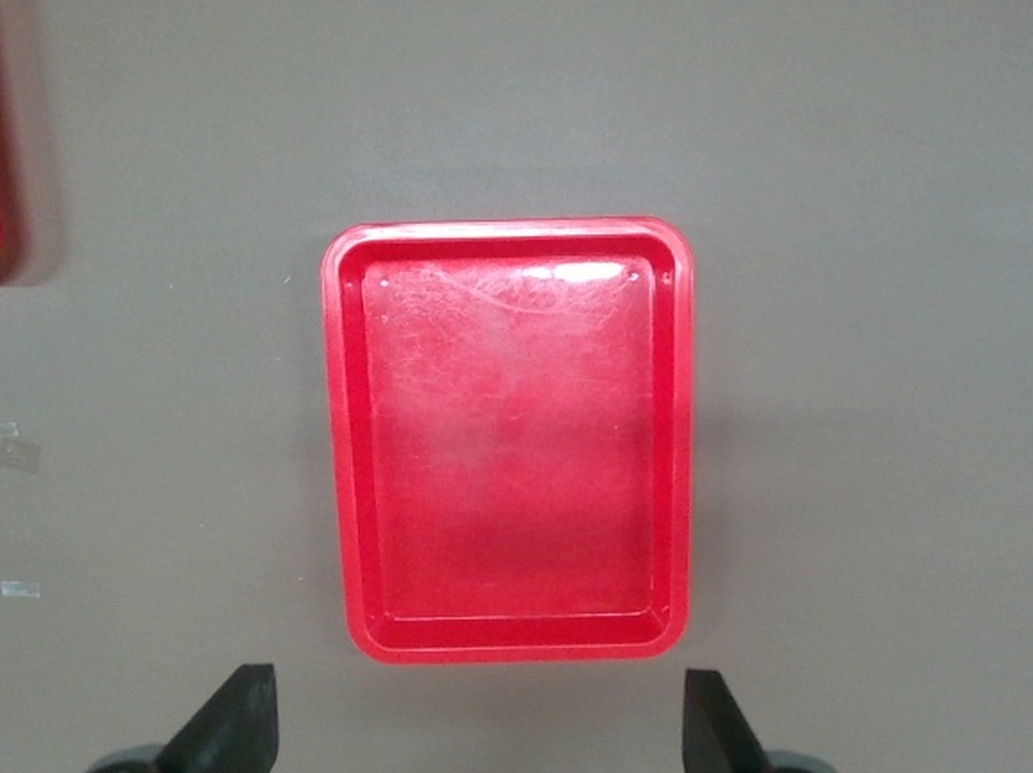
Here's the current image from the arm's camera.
What's the distance to the red tray @ (x=511, y=358) from the camera position? (Unit: cm) Number only.

52.9

Tell me the width of the red tray @ (x=511, y=358) in the real world. (Unit: cm) Number only.

26.1

